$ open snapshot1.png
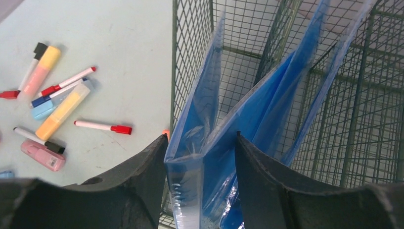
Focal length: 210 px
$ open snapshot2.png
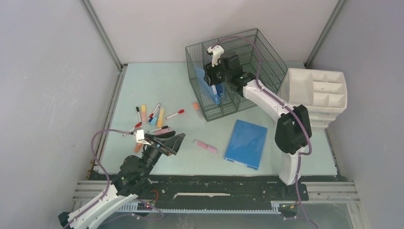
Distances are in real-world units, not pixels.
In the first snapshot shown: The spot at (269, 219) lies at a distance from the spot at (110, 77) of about 39.1 centimeters.
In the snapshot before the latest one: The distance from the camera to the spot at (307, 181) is 7.4 centimeters.
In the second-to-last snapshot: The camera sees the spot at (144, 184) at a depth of 8.8 centimeters.
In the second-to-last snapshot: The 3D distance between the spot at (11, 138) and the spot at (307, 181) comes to 49.4 centimeters.
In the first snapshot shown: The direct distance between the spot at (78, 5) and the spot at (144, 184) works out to 49.3 centimeters.
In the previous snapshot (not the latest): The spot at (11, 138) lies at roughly 38.6 centimeters from the camera.
